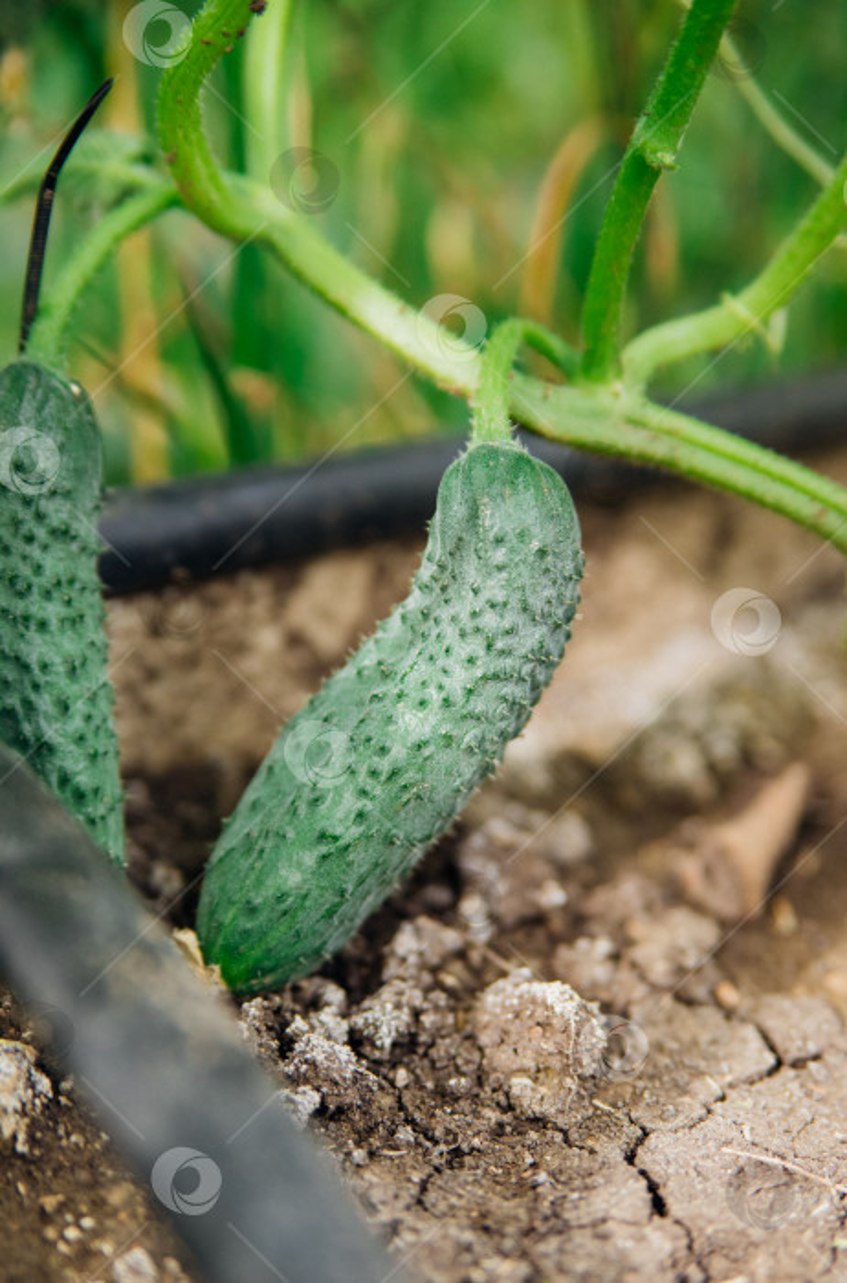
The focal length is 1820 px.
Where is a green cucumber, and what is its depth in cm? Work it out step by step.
Position in the image: (402, 726)
Edge pixels: (231, 985), (556, 473)
Size in pixels = sqrt((556 - 231)^2 + (985 - 473)^2) = 606 px
True size: about 10.3 cm
Distance from the camera = focal length * true size / size in pixels = 1820 * 10.3 / 606 = 30.9 cm
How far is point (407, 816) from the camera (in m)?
0.309
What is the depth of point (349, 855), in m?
0.309
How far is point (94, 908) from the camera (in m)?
0.271
